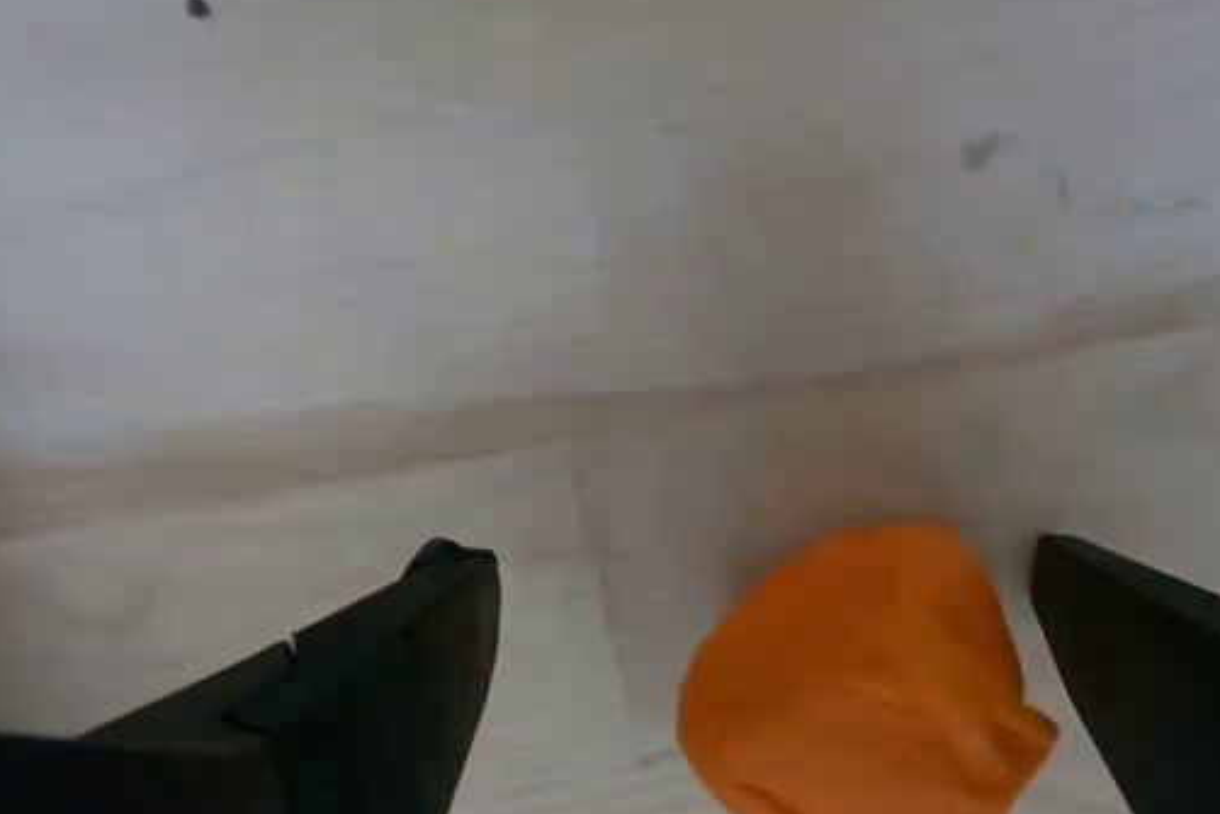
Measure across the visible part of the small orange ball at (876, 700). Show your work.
Real size ≈ 4.1 cm
Opposite edges: (700, 779), (1011, 641)
Apparent size = √((1011 - 700)² + (779 - 641)²) = 340 px
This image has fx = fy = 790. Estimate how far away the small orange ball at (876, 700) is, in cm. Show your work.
Depth = focal length · real size / apparent size = 790 · 4.1 / 340 = 9.5 cm
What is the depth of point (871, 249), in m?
0.101
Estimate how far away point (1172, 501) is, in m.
0.105
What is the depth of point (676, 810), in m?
0.127
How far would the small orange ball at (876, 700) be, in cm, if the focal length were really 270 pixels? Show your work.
Depth = focal length · real size / apparent size = 270 · 4.1 / 340 = 3.3 cm
